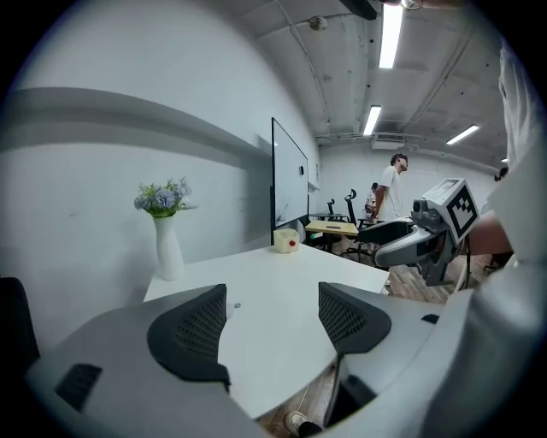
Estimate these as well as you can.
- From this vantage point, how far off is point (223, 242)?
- 946 millimeters or so.
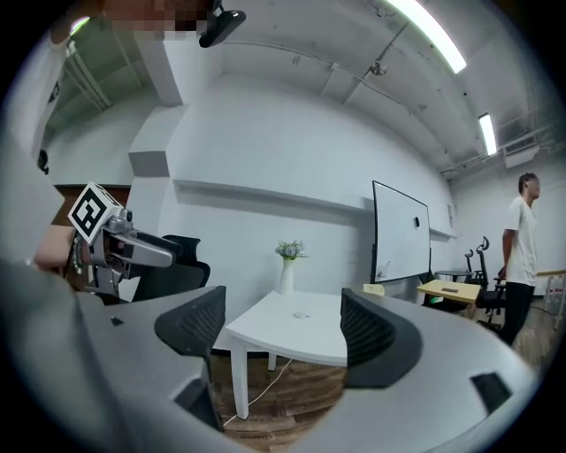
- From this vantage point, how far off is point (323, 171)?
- 1137 millimeters or so.
